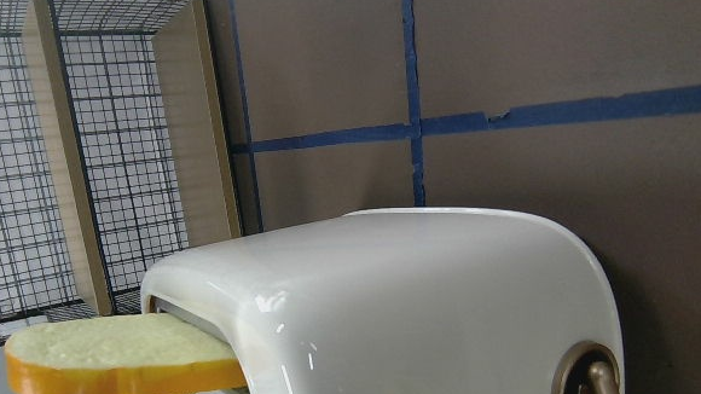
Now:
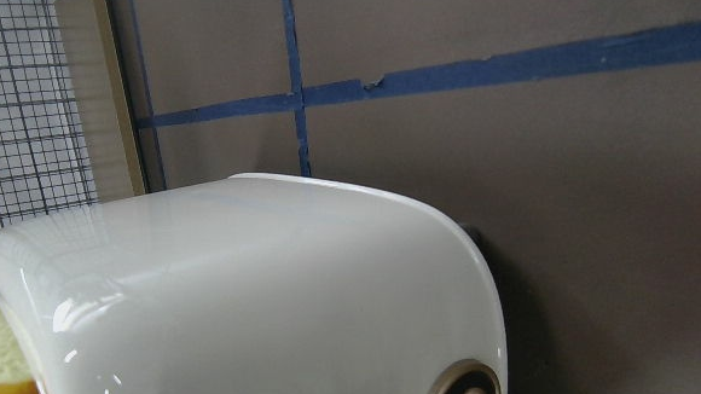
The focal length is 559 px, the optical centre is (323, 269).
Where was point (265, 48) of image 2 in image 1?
[383, 84]
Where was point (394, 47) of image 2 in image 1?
[522, 85]
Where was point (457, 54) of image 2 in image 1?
[588, 92]
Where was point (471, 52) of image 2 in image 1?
[603, 90]
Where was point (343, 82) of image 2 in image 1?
[466, 114]
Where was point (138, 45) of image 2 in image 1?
[241, 78]
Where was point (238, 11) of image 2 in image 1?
[356, 50]
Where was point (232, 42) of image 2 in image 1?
[347, 78]
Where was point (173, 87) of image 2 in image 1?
[277, 116]
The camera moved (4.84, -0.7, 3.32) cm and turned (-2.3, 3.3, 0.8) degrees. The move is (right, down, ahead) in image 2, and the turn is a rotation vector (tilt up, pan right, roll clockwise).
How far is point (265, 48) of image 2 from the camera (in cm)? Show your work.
Match in image 1: (383, 84)
Lens distortion: small
With the camera's turn undone = (383, 84) rotated by (2.3, -3.3, -0.8) degrees = (348, 59)
Shift in x = 348 − 265 = 83 px
Pixels from centre = 348 − 323 = 25 px
Depth = (focal length × move right − pixels from centre × move ahead) ÷ shift = (559 × 4.84 − 25 × 3.32) ÷ 83 = (2705.56 − 83) ÷ 83 = 2622.56 ÷ 83 = 31.6 cm
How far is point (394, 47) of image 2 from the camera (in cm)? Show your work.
Match in image 1: (522, 85)
Lens distortion: small
With the camera's turn undone = (522, 85) rotated by (2.3, -3.3, -0.8) degrees = (486, 61)
Shift in x = 486 − 394 = 92 px
Pixels from centre = 486 − 323 = 163 px
Depth = (focal length × move right − pixels from centre × move ahead) ÷ shift = (559 × 4.84 − 163 × 3.32) ÷ 92 = (2705.56 − 541.16) ÷ 92 = 2164.4 ÷ 92 = 23.5 cm
